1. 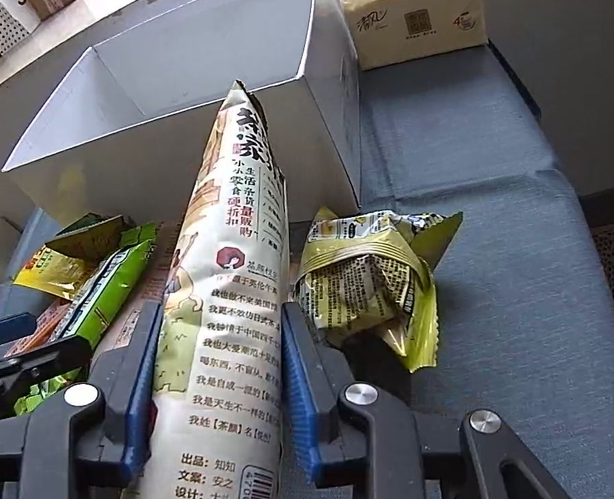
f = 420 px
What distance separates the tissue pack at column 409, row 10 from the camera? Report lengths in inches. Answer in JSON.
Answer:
{"answer_in": 12.8}
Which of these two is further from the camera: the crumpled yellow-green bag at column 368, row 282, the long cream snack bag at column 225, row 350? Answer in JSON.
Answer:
{"answer": "crumpled yellow-green bag"}
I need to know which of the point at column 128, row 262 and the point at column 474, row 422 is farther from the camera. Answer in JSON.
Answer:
{"answer": "point at column 128, row 262"}
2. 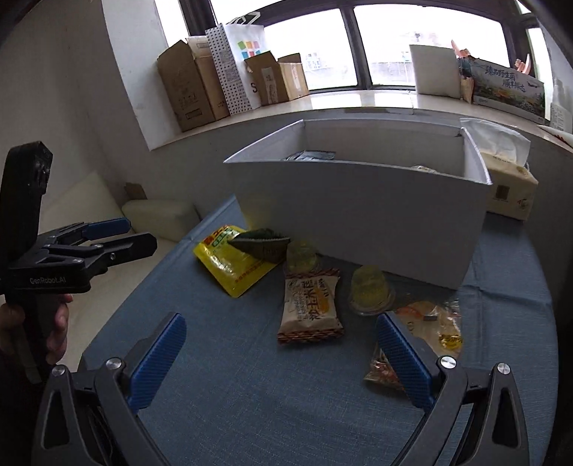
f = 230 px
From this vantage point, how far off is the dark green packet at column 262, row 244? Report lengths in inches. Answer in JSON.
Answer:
{"answer_in": 10.0}
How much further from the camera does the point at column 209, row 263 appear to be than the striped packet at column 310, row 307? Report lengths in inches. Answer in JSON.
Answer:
{"answer_in": 3.6}
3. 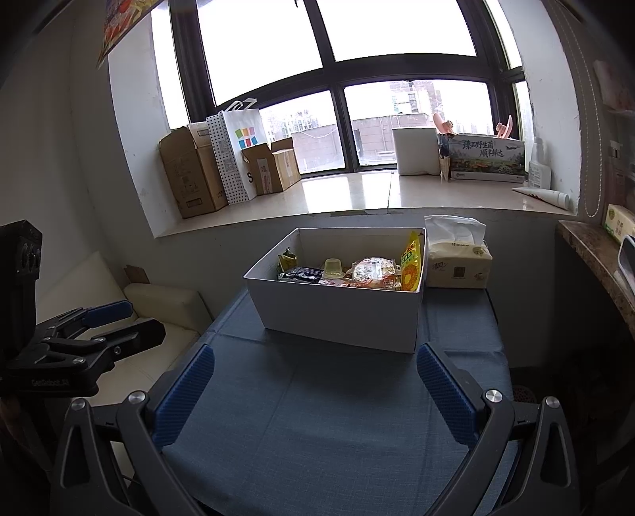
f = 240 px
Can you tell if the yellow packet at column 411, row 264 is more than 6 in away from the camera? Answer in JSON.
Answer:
{"answer": true}
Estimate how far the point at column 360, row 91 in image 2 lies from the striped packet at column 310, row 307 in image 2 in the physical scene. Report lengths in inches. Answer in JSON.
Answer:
{"answer_in": 33.8}
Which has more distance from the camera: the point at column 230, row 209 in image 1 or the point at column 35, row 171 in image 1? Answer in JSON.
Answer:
{"answer": "point at column 35, row 171 in image 1"}
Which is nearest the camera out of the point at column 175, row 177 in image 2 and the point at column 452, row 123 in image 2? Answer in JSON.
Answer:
{"answer": "point at column 452, row 123 in image 2"}
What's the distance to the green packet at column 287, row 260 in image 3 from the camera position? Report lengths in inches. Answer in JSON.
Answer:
{"answer_in": 18.6}
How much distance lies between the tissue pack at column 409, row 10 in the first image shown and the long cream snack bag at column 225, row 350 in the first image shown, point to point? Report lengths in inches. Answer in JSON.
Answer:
{"answer_in": 13.8}
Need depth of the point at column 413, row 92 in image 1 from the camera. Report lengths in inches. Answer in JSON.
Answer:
{"answer_in": 13.7}
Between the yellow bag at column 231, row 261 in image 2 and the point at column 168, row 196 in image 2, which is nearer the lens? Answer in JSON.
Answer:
{"answer": "yellow bag at column 231, row 261 in image 2"}
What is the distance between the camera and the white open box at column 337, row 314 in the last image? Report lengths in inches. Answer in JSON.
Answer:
{"answer_in": 14.0}
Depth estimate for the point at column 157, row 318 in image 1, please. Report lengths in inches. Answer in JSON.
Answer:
{"answer_in": 3.9}
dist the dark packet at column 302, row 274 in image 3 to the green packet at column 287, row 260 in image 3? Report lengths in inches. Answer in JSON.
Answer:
{"answer_in": 2.9}
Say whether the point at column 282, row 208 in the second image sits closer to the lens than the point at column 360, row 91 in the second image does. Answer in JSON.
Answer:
{"answer": true}
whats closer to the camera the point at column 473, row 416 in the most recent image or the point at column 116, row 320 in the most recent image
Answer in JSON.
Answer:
{"answer": "point at column 473, row 416 in the most recent image"}
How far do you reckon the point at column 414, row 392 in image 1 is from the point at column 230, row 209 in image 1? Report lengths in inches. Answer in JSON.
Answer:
{"answer_in": 6.5}
